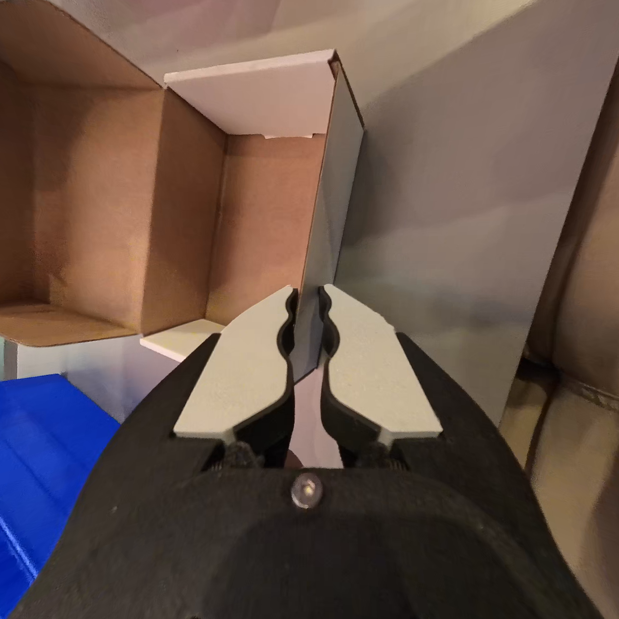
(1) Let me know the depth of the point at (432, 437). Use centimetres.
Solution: 6.2 centimetres
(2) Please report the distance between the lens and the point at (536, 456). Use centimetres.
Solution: 15.1 centimetres
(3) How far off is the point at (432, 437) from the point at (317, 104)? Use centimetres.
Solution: 15.5 centimetres
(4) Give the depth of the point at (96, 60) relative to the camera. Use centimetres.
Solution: 13.3 centimetres
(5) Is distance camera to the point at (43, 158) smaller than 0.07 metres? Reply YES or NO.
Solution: NO
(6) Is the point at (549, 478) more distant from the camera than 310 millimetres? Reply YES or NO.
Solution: NO
